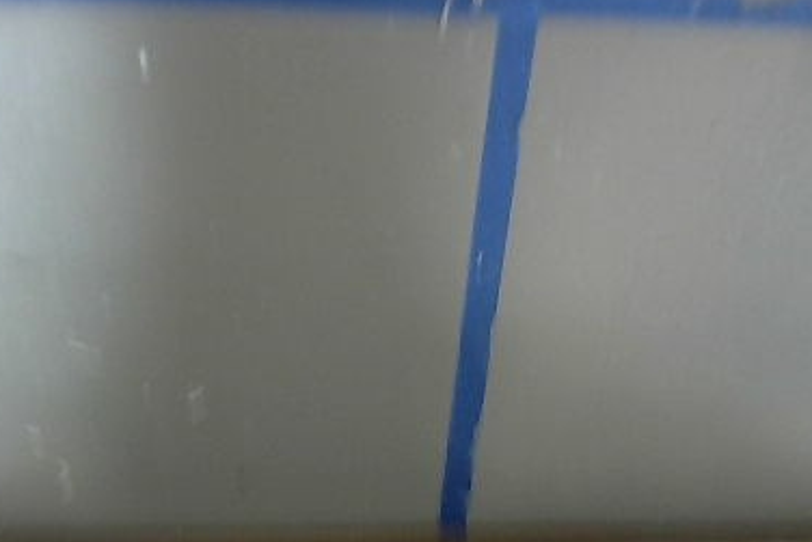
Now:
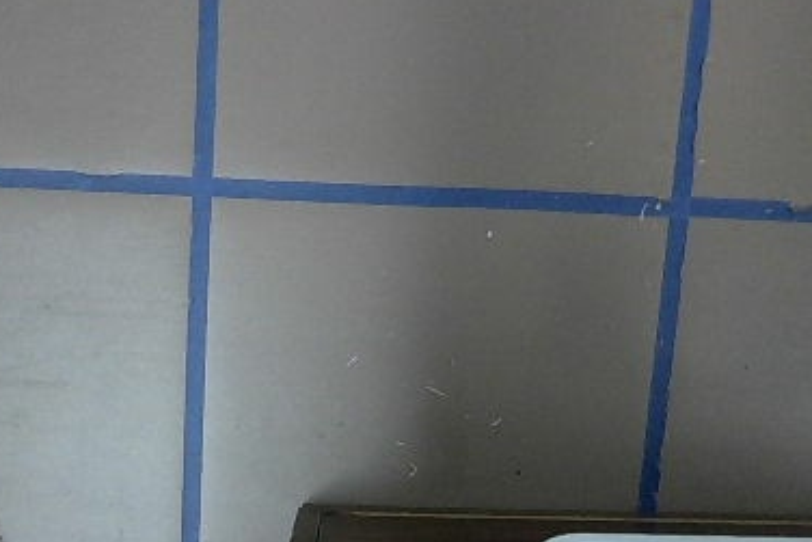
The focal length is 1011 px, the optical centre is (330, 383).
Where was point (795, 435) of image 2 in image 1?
[705, 402]
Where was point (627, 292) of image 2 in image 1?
[418, 170]
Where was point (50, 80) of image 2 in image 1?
out of view
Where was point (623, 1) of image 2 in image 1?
out of view
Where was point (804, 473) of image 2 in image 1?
[712, 459]
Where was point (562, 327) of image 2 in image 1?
[300, 235]
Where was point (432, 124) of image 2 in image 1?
out of view
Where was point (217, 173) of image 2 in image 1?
out of view
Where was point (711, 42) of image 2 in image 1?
out of view
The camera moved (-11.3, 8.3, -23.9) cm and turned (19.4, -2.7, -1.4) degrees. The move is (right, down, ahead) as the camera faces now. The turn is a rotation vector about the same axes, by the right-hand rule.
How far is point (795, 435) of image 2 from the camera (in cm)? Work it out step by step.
Match in image 1: (705, 402)
Lens distortion: small
With the camera's turn undone = (705, 402) rotated by (-19.4, 2.7, 1.4) degrees = (784, 776)
Parallax in y = 776 − 435 = 341 px
Pixels from centre = 776 − 383 = 393 px
Depth = (focal length × move down − pixels from centre × move ahead) / parallax = (1011 × 8.3 − 393 × (-23.9)) / 341 = (8391.3 − (-9392.7)) / 341 = 17784 / 341 = 52.2 cm
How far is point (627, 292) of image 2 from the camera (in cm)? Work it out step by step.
Match in image 1: (418, 170)
Lens distortion: small
With the camera's turn undone = (418, 170) rotated by (-19.4, 2.7, 1.4) degrees = (466, 519)
Parallax in y = 519 − 292 = 227 px
Pixels from centre = 519 − 383 = 136 px
Depth = (focal length × move down − pixels from centre × move ahead) / parallax = (1011 × 8.3 − 136 × (-23.9)) / 227 = (8391.3 − (-3250.4)) / 227 = 11641.7 / 227 = 51.3 cm
